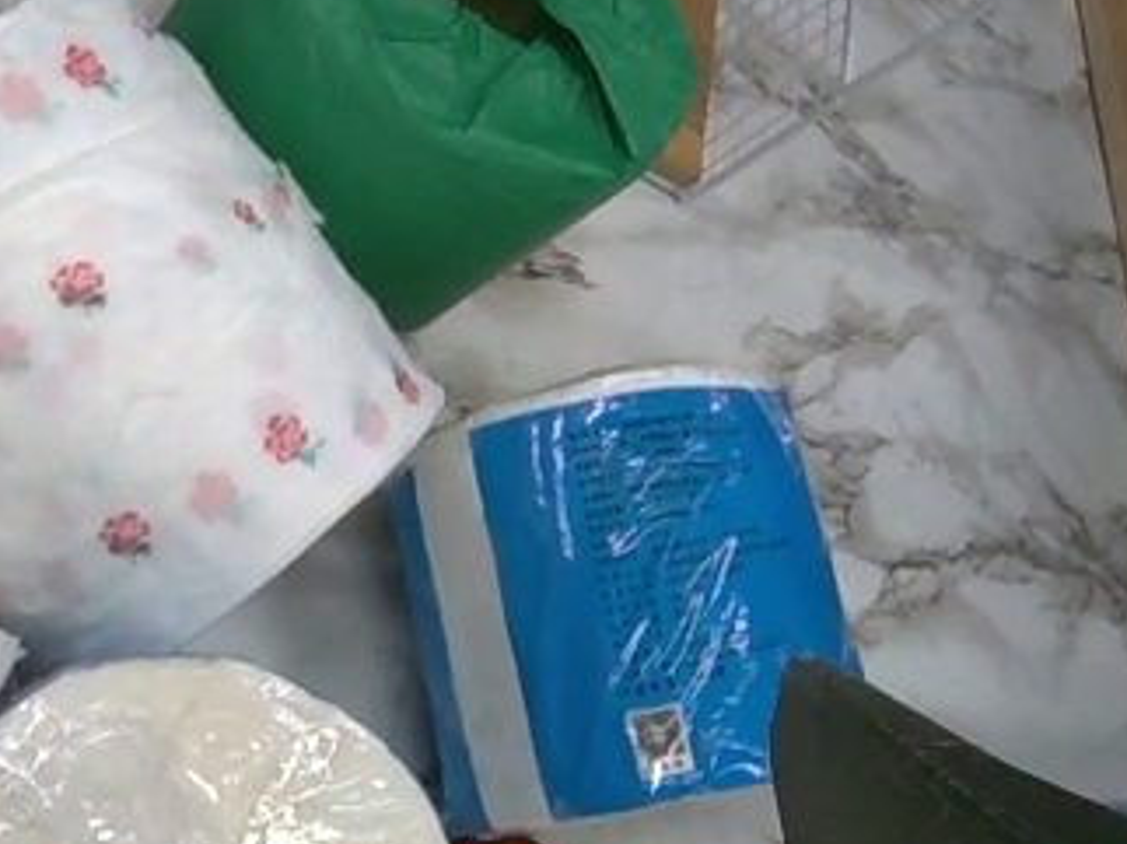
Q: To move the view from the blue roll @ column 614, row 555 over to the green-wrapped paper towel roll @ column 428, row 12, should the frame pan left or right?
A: left
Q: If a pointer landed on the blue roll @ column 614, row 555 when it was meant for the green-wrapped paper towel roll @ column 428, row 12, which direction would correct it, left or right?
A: left
